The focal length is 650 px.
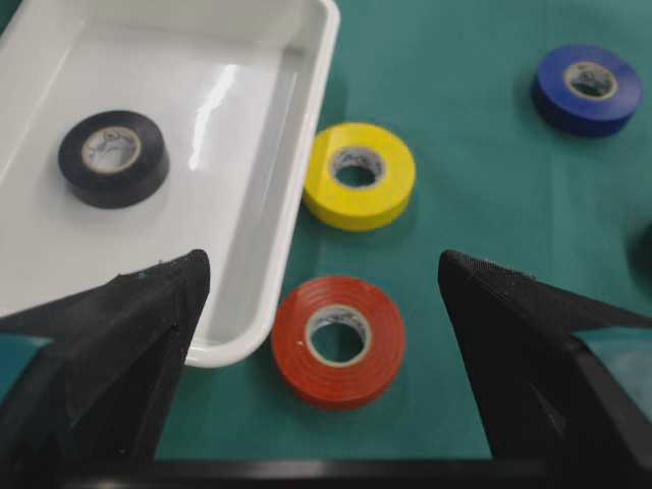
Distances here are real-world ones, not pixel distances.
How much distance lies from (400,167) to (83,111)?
22.8 centimetres

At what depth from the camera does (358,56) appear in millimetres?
491

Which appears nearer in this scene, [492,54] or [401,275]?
[401,275]

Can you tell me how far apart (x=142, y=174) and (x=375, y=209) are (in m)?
0.147

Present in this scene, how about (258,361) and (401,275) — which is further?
(401,275)

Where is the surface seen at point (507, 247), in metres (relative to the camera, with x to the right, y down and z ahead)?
(0.120, 0.005, 0.408)

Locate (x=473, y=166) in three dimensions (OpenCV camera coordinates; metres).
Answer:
(0.106, -0.049, 0.440)

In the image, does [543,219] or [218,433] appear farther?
[543,219]

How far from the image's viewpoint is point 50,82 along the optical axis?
1.547 feet

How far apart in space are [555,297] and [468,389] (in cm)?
25.3

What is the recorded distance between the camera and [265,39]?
1.619 ft

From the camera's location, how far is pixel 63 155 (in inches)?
16.06

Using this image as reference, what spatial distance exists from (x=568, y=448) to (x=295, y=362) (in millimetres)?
256

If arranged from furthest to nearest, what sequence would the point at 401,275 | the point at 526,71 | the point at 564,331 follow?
the point at 526,71 > the point at 401,275 > the point at 564,331

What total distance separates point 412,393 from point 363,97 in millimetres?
220

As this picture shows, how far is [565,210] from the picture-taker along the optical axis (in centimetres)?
42.3

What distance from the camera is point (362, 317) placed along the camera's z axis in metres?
0.362

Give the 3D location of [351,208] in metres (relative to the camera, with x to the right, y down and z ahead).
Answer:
(0.021, -0.019, 0.400)

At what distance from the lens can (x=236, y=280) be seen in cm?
39.2

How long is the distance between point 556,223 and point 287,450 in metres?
0.223

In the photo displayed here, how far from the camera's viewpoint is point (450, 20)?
0.514 m

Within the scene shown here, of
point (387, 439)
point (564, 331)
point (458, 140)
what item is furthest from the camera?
point (458, 140)

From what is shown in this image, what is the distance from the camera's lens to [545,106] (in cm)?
45.6
